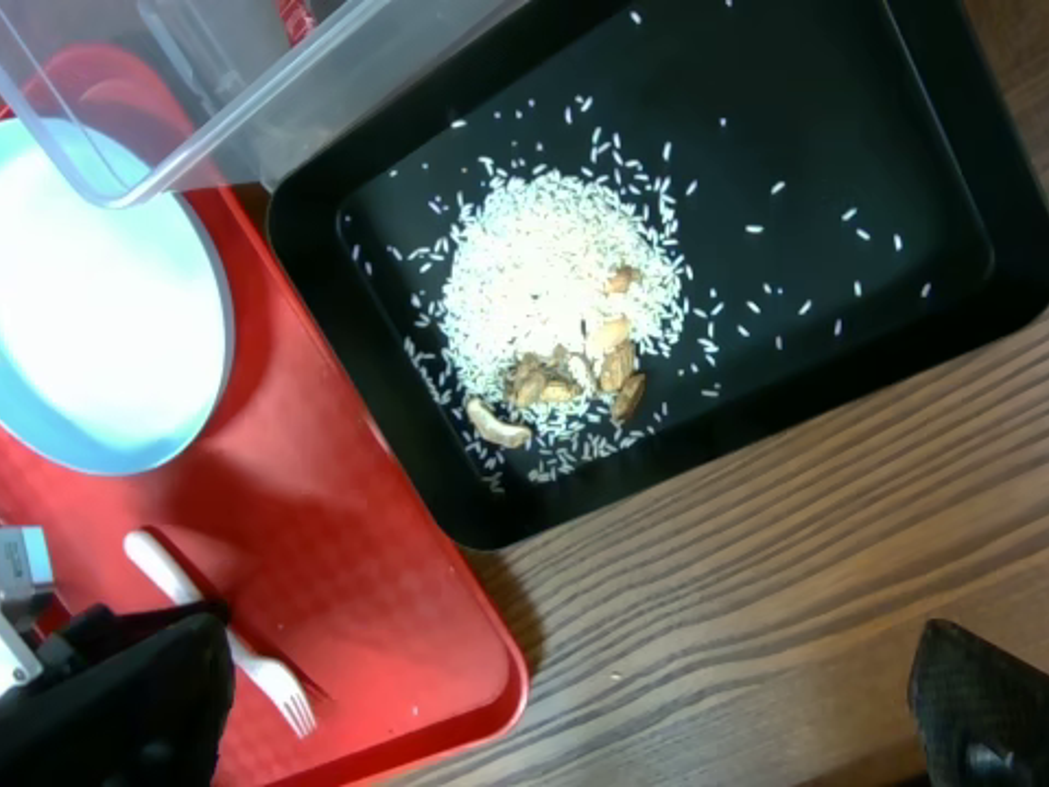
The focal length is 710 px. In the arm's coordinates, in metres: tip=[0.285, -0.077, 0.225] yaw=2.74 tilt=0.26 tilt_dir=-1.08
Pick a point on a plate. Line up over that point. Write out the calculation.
Plate: at (79, 298)
Where the gripper would land: (678, 335)
Error right in the picture: about -0.319 m
Error up in the picture: about 0.005 m
Picture right, in the arm's axes = (cos(yaw), sin(yaw)) = (cos(2.74), sin(2.74)) = (-0.920, 0.391)
Picture up, in the arm's axes = (-sin(yaw), cos(yaw)) = (-0.391, -0.920)
Move = error right * picture right + error up * picture up = -0.319 * (-0.920, 0.391) + 0.005 * (-0.391, -0.920) = (0.292, -0.129) m
Target = tip + move = (0.285, -0.077) + (0.292, -0.129) = (0.577, -0.206) m
Distance to move = sqrt(0.292^2 + (-0.129)^2) = 0.319 m
Lined up already (within 0.02 m)? 0.319 >= 0.02, so no
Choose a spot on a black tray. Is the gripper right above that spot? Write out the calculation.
Black tray: at (846, 84)
Where the gripper would land: (678, 335)
Error right in the picture: about 0.060 m
Error up in the picture: about 0.102 m
Picture right, in the arm's axes = (cos(yaw), sin(yaw)) = (cos(2.74), sin(2.74)) = (-0.920, 0.391)
Picture up, in the arm's axes = (-sin(yaw), cos(yaw)) = (-0.391, -0.920)
Move = error right * picture right + error up * picture up = 0.060 * (-0.920, 0.391) + 0.102 * (-0.391, -0.920) = (-0.095, -0.070) m
Target = tip + move = (0.285, -0.077) + (-0.095, -0.070) = (0.190, -0.147) m
Distance to move = sqrt((-0.095)^2 + (-0.070)^2) = 0.118 m
Lined up (within 0.02 m)? 0.118 >= 0.02, so no
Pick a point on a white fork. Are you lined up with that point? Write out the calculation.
White fork: at (147, 554)
Where the gripper would land: (678, 335)
Error right in the picture: about -0.302 m
Error up in the picture: about -0.146 m
Picture right, in the arm's axes = (cos(yaw), sin(yaw)) = (cos(2.74), sin(2.74)) = (-0.920, 0.391)
Picture up, in the arm's axes = (-sin(yaw), cos(yaw)) = (-0.391, -0.920)
Move = error right * picture right + error up * picture up = -0.302 * (-0.920, 0.391) + (-0.146) * (-0.391, -0.920) = (0.335, 0.016) m
Target = tip + move = (0.285, -0.077) + (0.335, 0.016) = (0.620, -0.061) m
Distance to move = sqrt(0.335^2 + 0.016^2) = 0.335 m
Lined up (within 0.02 m)? 0.335 >= 0.02, so no
